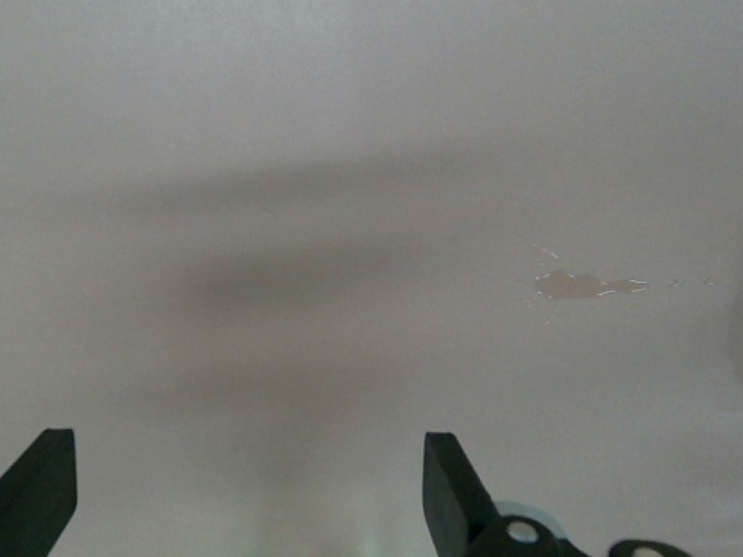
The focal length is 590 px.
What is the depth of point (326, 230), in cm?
56.3
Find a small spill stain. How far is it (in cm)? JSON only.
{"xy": [561, 285], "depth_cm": 58.2}
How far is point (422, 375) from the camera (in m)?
0.61
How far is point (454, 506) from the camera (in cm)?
12.0
